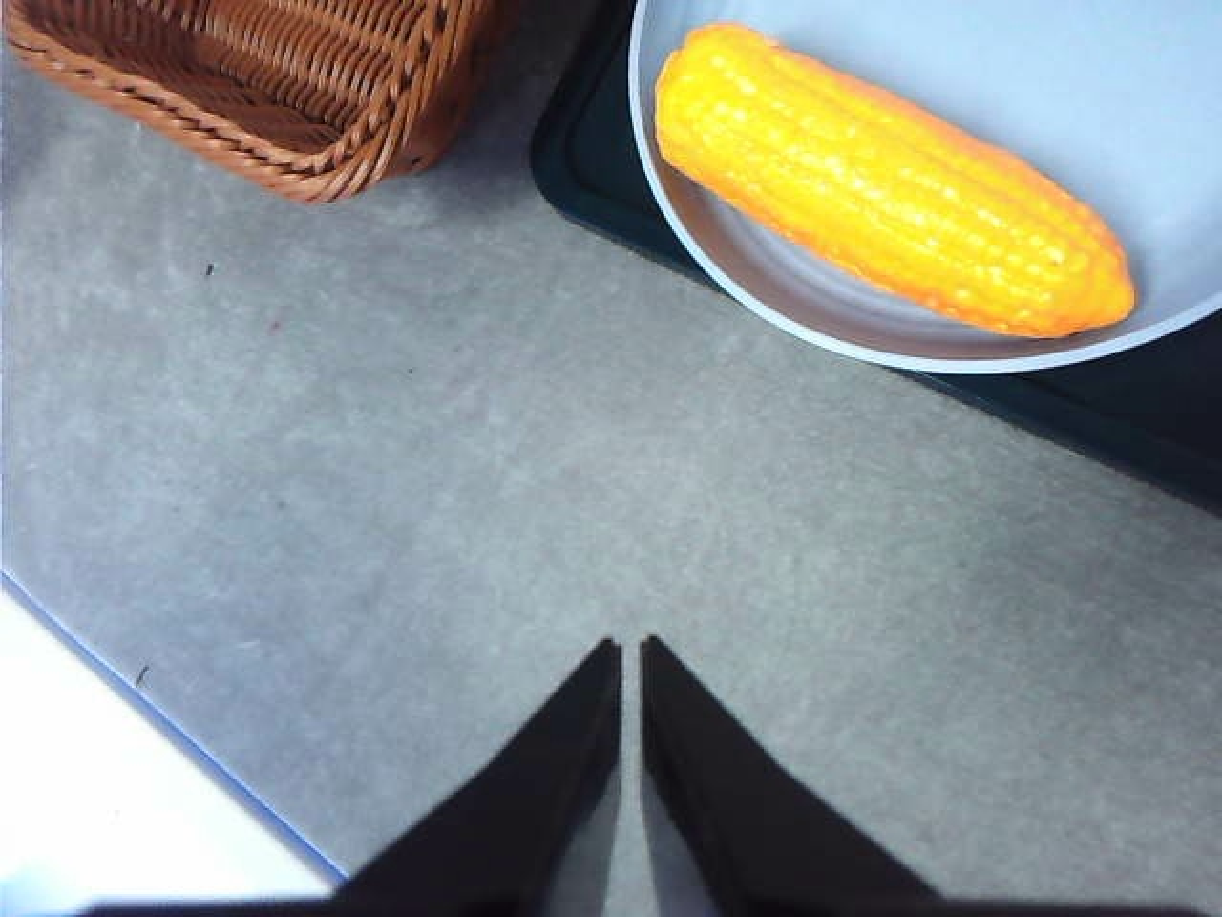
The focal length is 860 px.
Input: Please compare the corn and the black tray and say which is nearer to the camera.
Output: the corn
Input: Camera-wise, the blue plate or the wicker basket, which is closer?
Output: the blue plate
